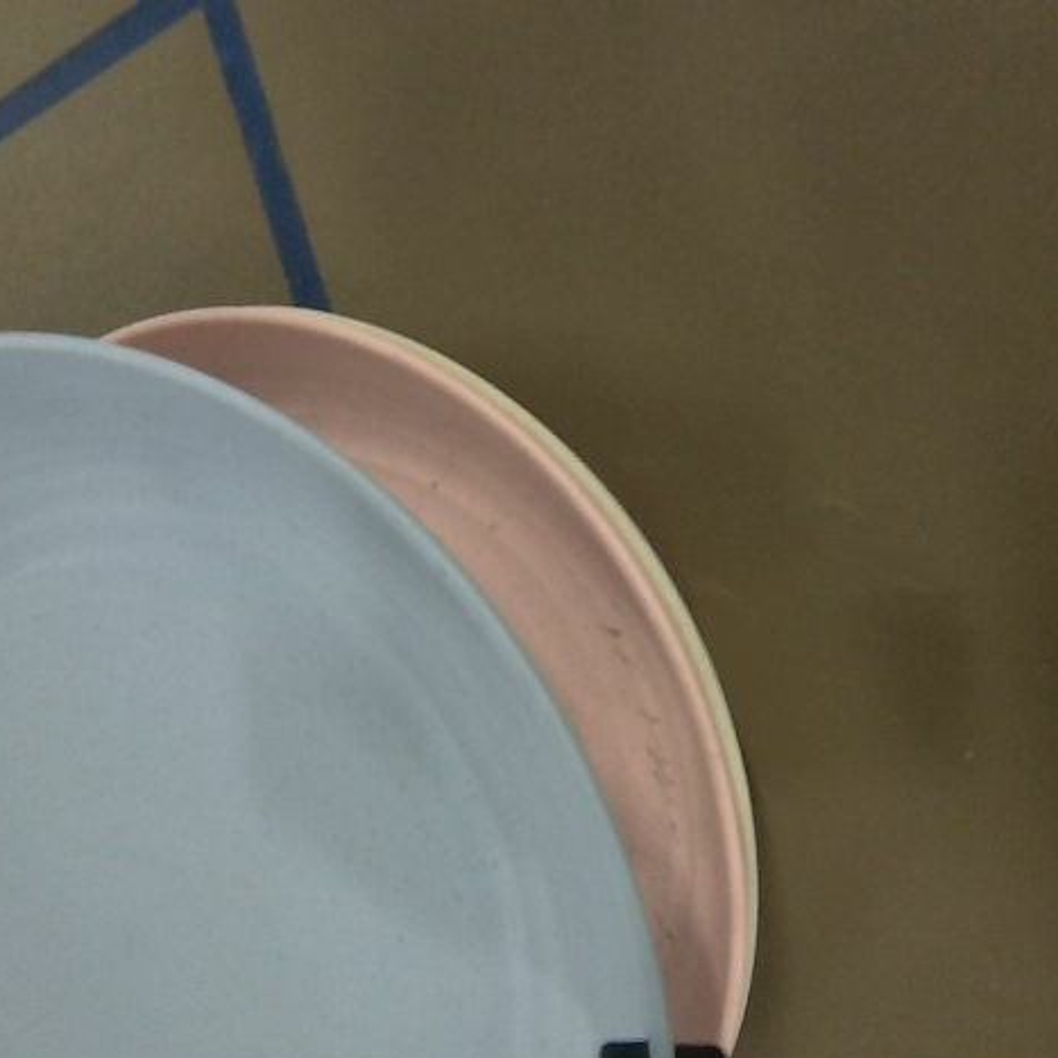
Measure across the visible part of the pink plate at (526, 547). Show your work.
Real size ≈ 14.9 cm
Edges: (273, 308), (756, 905)
Apparent size = √((756 − 273)² + (905 − 308)²) = 768 px
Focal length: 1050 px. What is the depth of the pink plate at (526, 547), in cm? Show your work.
Depth = focal length × real size ÷ apparent size = 1050 × 14.9 ÷ 768 = 20.4 cm
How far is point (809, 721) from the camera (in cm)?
21.3
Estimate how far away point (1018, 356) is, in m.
0.189
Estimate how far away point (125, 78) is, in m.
0.264
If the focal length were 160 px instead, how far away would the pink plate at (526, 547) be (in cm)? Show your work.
Depth = focal length × real size ÷ apparent size = 160 × 14.9 ÷ 768 = 3.1 cm
